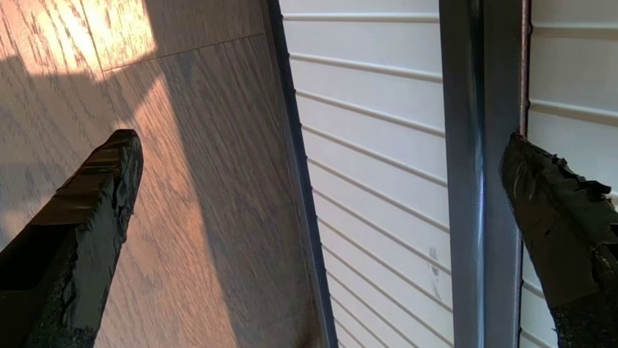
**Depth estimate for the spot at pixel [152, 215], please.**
0.37 m.

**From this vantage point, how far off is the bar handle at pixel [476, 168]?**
0.15 m.

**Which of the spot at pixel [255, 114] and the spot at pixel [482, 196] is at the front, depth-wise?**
The spot at pixel [482, 196].

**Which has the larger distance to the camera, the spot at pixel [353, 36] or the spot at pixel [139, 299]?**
The spot at pixel [139, 299].

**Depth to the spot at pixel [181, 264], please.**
0.40 m.

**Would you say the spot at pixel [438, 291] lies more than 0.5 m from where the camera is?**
No.

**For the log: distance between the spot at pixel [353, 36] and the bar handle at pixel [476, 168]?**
0.09 m.

